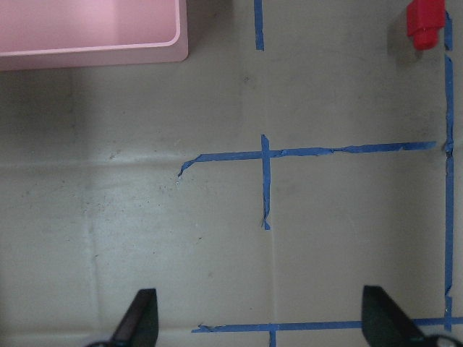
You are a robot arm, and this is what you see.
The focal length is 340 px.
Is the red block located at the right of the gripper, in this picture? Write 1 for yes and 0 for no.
1

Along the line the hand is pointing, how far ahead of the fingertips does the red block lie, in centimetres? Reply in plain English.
26.0cm in the pointing direction.

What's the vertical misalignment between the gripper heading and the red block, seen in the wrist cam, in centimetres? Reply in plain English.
Looks like 21.8cm up.

